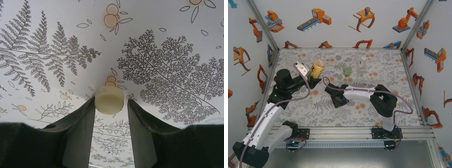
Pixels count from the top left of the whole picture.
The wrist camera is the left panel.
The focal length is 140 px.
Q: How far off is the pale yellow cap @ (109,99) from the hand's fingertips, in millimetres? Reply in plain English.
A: Measured at the fingertips, my distance to the pale yellow cap @ (109,99) is 12 mm.
